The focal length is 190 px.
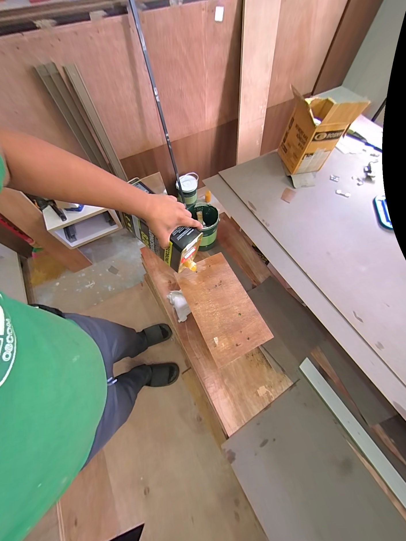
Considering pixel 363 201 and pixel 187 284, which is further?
pixel 363 201

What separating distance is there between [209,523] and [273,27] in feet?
8.10

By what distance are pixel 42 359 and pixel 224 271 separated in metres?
0.54

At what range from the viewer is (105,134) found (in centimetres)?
111.9

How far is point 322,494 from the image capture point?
676 mm

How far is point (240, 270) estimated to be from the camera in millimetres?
1035

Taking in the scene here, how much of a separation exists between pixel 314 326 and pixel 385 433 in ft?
1.49

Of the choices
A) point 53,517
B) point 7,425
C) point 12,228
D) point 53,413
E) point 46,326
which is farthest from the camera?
point 12,228

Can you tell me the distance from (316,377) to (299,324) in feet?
0.75

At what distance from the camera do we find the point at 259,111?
1274 mm

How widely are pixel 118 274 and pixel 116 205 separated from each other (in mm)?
1141

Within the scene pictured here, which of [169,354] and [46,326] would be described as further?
[169,354]

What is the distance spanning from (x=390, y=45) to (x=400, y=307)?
74.53 inches

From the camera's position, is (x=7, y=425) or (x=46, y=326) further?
(x=46, y=326)

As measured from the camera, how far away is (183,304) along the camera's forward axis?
0.95 m

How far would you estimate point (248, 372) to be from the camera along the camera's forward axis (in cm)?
84.0

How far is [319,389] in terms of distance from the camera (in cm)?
78.8

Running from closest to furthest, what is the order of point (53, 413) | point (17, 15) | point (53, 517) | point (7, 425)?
point (7, 425), point (53, 413), point (53, 517), point (17, 15)

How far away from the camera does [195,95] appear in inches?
45.27

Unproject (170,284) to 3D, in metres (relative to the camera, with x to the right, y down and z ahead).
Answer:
(-0.174, 0.077, 1.009)

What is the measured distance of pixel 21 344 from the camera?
21.3 centimetres

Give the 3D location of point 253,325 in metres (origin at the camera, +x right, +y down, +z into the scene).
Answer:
(0.162, 0.178, 0.600)

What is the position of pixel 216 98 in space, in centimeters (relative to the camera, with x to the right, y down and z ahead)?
(8.9, -110.3, 119.3)
